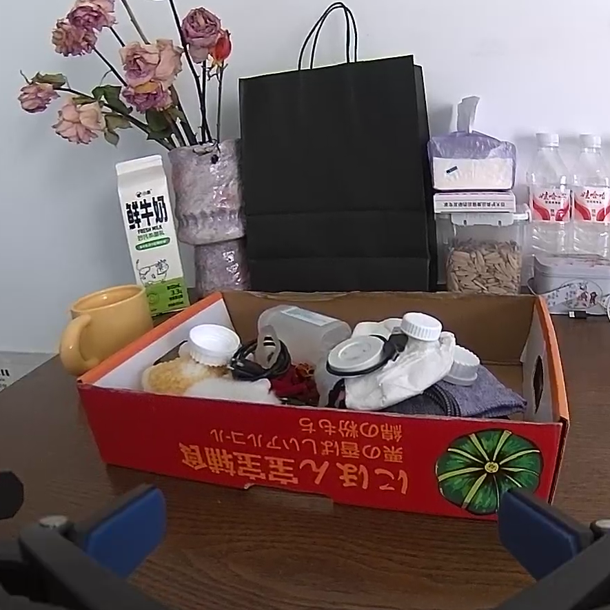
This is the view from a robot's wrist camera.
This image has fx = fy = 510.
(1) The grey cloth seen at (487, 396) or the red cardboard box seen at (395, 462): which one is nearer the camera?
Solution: the red cardboard box
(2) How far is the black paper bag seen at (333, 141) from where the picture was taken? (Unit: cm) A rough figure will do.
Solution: 62 centimeters
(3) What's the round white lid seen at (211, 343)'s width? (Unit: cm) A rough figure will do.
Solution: 4 centimeters
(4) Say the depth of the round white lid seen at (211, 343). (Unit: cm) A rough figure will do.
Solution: 39 centimeters
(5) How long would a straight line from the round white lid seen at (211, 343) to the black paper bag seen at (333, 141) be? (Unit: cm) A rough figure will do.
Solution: 37 centimeters
